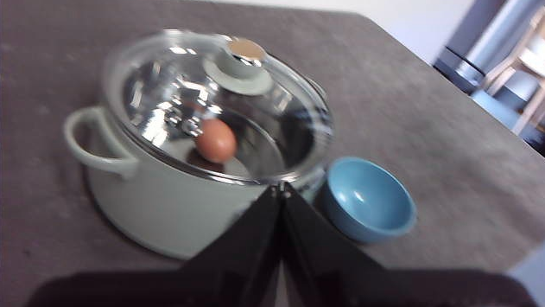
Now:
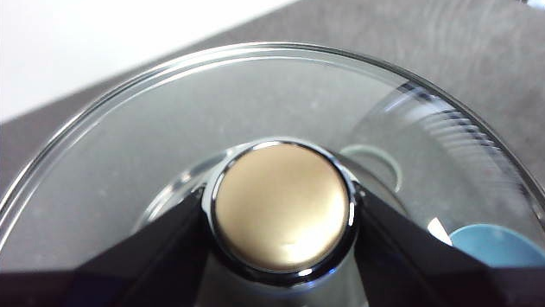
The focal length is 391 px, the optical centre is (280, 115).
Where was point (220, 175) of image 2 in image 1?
moved
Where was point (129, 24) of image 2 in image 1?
out of view
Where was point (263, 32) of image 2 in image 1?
[241, 14]
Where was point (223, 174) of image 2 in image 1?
moved
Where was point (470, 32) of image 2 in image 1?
[395, 74]
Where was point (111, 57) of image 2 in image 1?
out of view
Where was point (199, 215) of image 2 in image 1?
on the gripper
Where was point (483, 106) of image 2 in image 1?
[389, 118]
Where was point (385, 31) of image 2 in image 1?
[335, 51]
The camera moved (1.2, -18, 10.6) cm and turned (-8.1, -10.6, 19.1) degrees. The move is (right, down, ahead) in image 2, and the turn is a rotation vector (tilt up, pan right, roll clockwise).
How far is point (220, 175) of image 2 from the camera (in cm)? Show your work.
Same point in image 1: it moved, so can't triangulate
Estimated depth ~ 10.6 cm
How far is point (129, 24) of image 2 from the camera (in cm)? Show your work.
Same point in image 1: out of view, so can't triangulate
Estimated depth ~ 66.9 cm
